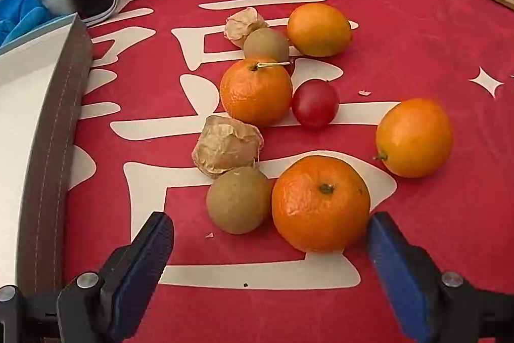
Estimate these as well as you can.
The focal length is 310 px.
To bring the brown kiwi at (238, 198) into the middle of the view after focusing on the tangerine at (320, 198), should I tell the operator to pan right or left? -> Left
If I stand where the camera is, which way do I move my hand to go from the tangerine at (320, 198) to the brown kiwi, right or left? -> Left
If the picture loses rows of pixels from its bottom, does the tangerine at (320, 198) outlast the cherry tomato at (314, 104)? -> No
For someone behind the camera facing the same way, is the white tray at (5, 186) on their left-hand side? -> Yes
